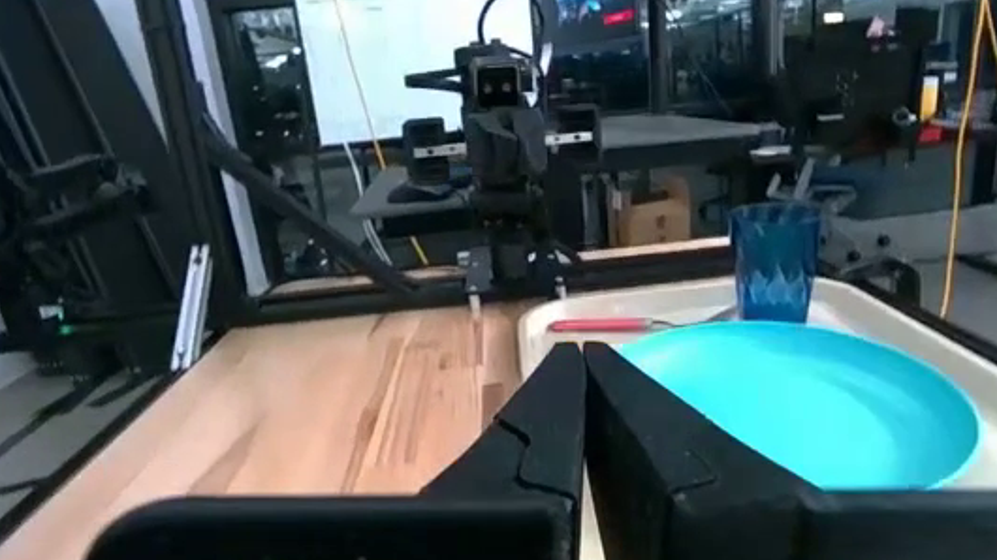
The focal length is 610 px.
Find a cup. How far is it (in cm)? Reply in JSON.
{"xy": [779, 262], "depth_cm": 54.0}
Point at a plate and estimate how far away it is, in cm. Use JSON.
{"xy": [800, 401], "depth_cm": 45.9}
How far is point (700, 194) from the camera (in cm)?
353.9
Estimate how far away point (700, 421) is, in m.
0.07
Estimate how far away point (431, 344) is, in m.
0.65
